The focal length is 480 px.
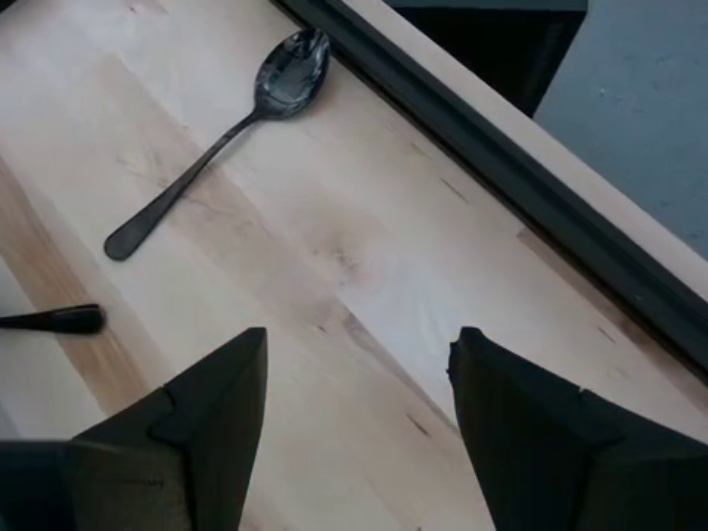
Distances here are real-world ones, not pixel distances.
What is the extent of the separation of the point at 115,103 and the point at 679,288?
0.316m

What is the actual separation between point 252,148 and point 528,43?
0.513 metres

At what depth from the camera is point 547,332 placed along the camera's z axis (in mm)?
234

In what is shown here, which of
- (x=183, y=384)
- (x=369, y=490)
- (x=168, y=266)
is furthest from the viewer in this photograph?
(x=168, y=266)

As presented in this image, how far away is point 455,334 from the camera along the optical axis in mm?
237

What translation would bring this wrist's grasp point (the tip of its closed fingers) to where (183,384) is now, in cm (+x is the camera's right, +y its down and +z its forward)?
(-2.8, 0.0, -3.6)

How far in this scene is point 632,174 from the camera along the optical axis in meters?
1.134

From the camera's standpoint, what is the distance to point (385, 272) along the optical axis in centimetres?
24.7

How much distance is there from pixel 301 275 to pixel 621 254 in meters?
0.151

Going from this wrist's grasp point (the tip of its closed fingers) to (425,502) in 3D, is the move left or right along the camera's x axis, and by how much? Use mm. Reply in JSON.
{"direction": "right", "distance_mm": 31}

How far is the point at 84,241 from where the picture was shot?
0.861 ft

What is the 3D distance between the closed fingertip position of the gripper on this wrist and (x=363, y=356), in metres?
0.130

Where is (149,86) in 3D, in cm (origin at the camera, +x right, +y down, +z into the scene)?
(-12.6, -11.1, 28.5)

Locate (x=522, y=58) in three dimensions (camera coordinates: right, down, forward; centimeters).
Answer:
(22.5, -27.8, 66.0)

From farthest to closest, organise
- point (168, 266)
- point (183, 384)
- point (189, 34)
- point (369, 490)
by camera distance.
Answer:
point (189, 34) > point (168, 266) > point (369, 490) > point (183, 384)

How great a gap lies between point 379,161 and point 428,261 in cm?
6.2

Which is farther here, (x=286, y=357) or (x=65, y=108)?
(x=65, y=108)

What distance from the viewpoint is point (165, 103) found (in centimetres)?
28.1

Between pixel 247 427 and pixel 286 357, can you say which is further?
pixel 286 357

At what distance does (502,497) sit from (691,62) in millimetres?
1445

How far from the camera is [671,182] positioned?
1.121 meters

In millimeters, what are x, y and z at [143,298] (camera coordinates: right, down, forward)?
(-115, 18, 252)

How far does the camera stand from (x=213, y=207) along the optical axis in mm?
263

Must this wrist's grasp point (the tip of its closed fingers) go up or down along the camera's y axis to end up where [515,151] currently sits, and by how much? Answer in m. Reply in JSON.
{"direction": "up", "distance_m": 0.075}

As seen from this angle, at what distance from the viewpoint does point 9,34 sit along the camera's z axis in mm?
304

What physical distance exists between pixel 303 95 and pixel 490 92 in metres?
0.101

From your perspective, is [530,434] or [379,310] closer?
[530,434]
